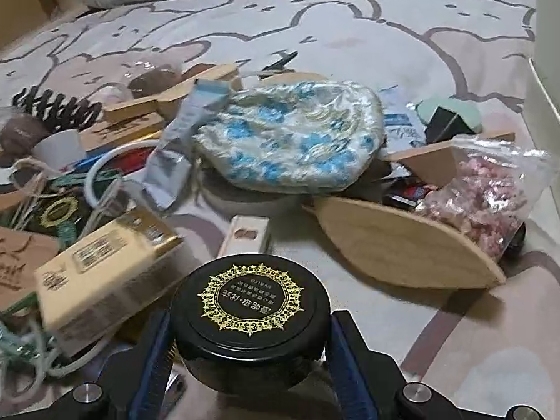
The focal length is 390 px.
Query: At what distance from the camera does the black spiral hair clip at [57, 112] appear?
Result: Roughly 32.7 cm.
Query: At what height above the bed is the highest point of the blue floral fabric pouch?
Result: Roughly 4.3 cm.
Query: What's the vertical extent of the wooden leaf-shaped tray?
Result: Roughly 2.7 cm.
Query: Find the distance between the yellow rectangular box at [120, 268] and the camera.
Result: Roughly 15.7 cm.
